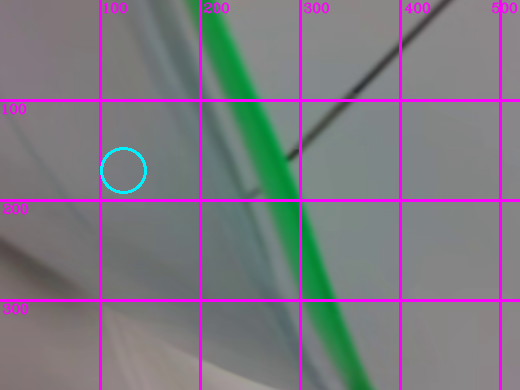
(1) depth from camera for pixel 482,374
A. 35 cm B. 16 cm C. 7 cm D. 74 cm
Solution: A
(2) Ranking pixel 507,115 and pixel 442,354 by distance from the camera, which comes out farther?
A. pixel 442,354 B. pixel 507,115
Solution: A
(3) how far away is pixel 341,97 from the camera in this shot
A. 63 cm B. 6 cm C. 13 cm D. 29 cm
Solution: D
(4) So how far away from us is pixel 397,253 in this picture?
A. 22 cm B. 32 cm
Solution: B
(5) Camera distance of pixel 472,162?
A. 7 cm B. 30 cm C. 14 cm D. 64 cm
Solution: B
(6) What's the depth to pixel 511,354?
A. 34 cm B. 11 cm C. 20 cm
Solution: A
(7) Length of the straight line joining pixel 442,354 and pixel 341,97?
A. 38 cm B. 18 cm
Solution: B
